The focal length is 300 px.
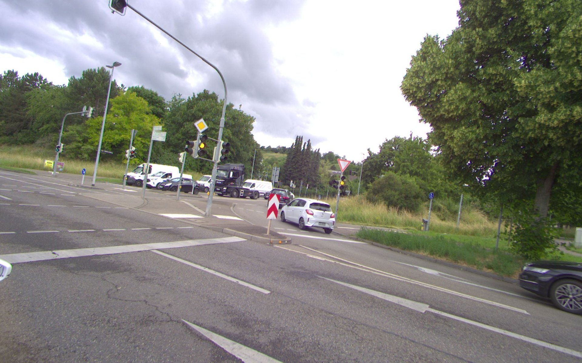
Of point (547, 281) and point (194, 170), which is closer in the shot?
point (547, 281)

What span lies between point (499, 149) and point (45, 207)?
14.2m

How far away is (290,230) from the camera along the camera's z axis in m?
12.8

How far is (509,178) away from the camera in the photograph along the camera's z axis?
12.0m

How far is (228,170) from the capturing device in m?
32.7

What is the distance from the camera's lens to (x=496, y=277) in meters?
9.06

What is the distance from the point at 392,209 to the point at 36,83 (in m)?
67.5

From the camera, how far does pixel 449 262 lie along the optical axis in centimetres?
1025

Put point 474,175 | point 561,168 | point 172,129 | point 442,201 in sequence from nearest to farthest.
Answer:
point 561,168, point 474,175, point 442,201, point 172,129

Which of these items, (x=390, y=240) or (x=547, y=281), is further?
(x=390, y=240)

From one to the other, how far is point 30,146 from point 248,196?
4625cm

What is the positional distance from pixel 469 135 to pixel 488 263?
4.25m

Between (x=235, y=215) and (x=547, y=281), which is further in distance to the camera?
(x=235, y=215)

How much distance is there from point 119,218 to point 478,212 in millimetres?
37036

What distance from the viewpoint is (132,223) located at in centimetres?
854

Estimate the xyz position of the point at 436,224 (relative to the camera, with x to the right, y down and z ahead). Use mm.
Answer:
(11384, 2681, 23681)

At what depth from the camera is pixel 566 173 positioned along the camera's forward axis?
869cm

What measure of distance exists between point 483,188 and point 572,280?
6.46 meters

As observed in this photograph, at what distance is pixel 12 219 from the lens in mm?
6897

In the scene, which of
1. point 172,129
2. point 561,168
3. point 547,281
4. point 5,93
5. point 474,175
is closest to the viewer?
point 547,281

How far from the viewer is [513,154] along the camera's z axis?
958 centimetres

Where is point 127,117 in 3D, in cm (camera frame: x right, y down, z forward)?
(-2717, -1148, 4918)

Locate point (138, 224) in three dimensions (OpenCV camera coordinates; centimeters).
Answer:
(-436, 97, 848)
